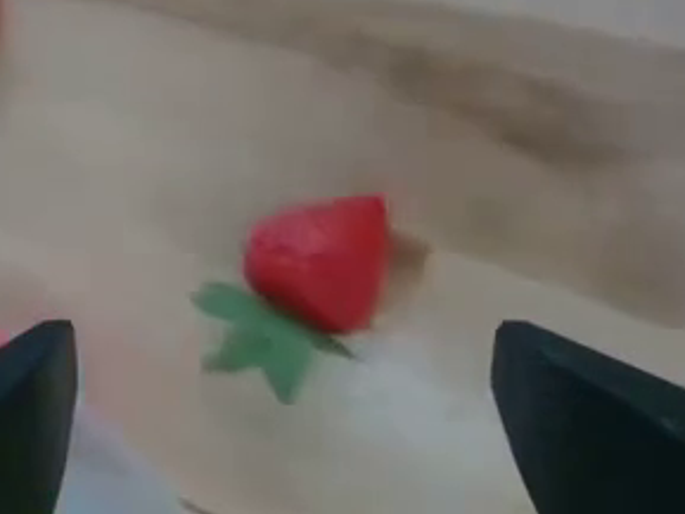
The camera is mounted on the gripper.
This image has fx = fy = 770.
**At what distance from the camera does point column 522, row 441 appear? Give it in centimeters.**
10.5 cm

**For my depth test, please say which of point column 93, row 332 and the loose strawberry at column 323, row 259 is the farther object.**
point column 93, row 332

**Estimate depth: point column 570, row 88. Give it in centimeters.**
18.0 cm

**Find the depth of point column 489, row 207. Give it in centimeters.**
18.5 cm

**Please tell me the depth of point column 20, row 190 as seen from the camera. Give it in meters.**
0.202 m

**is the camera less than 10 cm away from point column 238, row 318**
no

